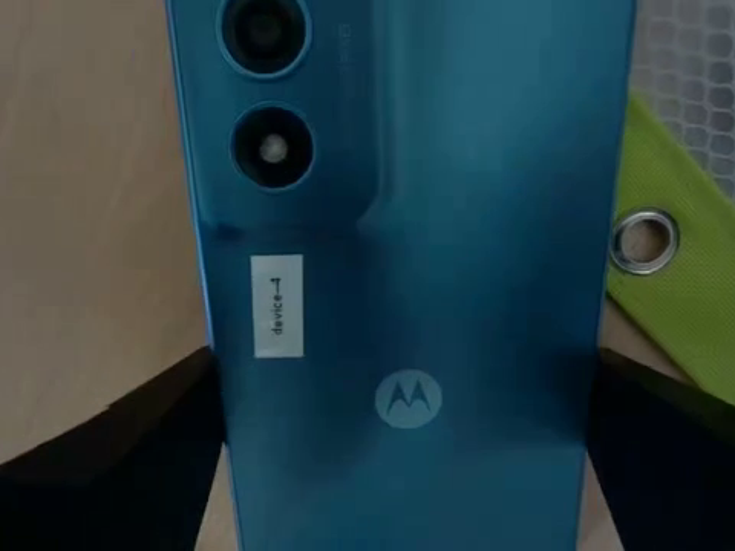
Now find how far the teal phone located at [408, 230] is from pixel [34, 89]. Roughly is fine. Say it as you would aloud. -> Seven centimetres
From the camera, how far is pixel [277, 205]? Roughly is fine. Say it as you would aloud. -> Eight centimetres
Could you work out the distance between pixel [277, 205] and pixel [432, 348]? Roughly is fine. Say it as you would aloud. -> Four centimetres
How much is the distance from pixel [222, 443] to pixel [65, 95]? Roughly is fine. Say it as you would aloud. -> Seven centimetres
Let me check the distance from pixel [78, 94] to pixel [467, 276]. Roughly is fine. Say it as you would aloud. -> Eight centimetres
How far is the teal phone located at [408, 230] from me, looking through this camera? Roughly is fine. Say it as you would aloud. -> Eight centimetres
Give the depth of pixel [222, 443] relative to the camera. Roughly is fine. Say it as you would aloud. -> Nine centimetres
